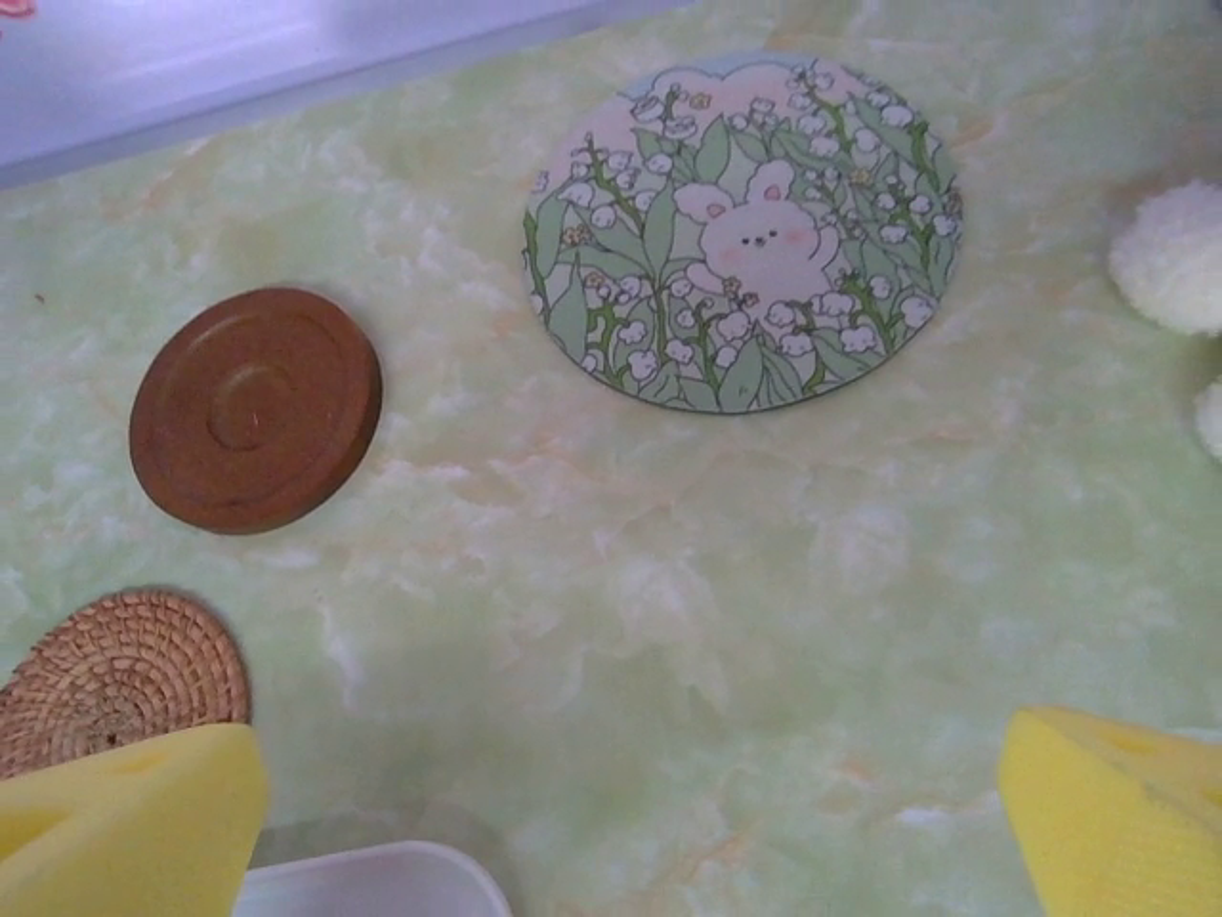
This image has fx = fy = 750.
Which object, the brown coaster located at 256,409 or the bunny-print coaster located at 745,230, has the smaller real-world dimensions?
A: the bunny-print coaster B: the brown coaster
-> B
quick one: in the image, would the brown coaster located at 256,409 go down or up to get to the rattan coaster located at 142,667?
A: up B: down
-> B
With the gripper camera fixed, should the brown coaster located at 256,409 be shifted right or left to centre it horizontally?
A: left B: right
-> B
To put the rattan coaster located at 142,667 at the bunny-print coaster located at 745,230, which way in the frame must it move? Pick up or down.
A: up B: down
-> A
